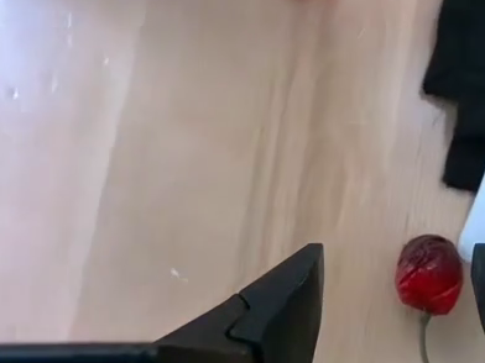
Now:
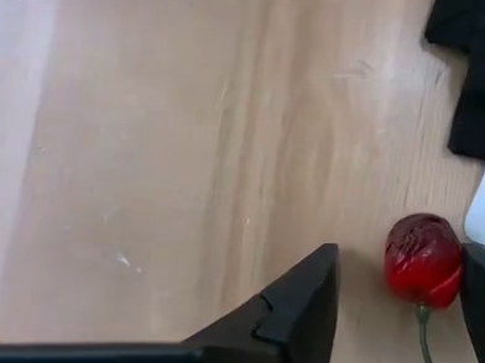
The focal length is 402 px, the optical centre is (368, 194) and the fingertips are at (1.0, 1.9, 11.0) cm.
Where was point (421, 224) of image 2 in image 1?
[429, 242]
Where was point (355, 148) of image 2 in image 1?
[365, 182]
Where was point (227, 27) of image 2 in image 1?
[260, 83]
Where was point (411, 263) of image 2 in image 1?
[418, 274]
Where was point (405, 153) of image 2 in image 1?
[406, 186]
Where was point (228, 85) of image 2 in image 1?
[260, 129]
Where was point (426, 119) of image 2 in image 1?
[424, 157]
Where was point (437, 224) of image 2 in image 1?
[441, 243]
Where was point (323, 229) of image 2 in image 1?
[337, 247]
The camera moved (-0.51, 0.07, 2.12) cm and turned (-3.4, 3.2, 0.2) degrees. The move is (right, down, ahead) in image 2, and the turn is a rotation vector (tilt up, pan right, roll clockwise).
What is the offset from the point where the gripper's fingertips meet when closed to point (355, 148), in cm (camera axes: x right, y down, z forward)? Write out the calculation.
Same point in image 1: (365, 182)
Lens distortion: small
Without the rotation = (365, 182) rotated by (3.4, -3.2, -0.2) degrees = (342, 158)
Disparity in x = 342 - 355 = -13 px
Pixels from centre = 342 - 368 = -26 px
Depth = (focal length * move right - pixels from centre * move ahead) / disparity = (402 * (-0.51) - (-26) * 2.12) / (-13) = (-205.02 - (-55.12)) / (-13) = -149.9 / (-13) = 11.5 cm
Right of the camera = (x - centre x) * depth / focal length = (355 - 368) * 11.5 / 402 = -0.4 cm
Down from the camera = (y - centre y) * depth / focal length = (148 - 194) * 11.5 / 402 = -1.3 cm
Offset = (right, down, depth) - fingertips = (-0.4, -1.3, 11.5) - (1.0, 1.9, 11.0) = (-1.4, -3.2, 0.5) cm
If I closed now, would that point be between the fingertips? no
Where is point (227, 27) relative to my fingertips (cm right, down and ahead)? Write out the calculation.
Same point in image 1: (260, 83)
Lens distortion: small
Without the rotation = (260, 83) rotated by (3.4, -3.2, -0.2) degrees = (233, 55)
Disparity in y = 55 - 27 = 28 px
Pixels from centre = 55 - 194 = -139 px
Depth = (focal length * move down - pixels from centre * move ahead) / disparity = (402 * 0.07 - (-139) * 2.12) / 28 = (28.14 - (-294.68)) / 28 = 322.82 / 28 = 11.5 cm
Right of the camera = (x - centre x) * depth / focal length = (227 - 368) * 11.5 / 402 = -4.0 cm
Down from the camera = (y - centre y) * depth / focal length = (27 - 194) * 11.5 / 402 = -4.8 cm
Offset = (right, down, depth) - fingertips = (-4.0, -4.8, 11.5) - (1.0, 1.9, 11.0) = (-5.0, -6.7, 0.5) cm
If I closed now, would that point be between the fingertips? no
